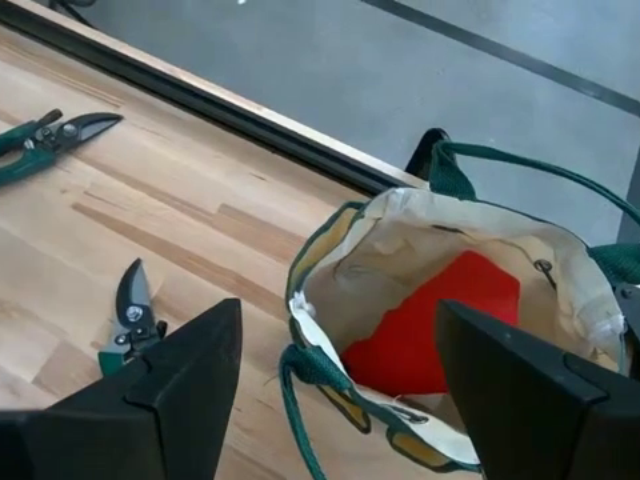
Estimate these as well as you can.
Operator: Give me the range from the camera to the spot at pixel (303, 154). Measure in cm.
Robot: Approximately 40.8 cm.
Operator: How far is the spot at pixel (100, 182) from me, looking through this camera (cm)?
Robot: That's 39.2 cm.
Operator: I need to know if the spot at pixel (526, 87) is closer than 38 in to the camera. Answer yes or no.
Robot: no
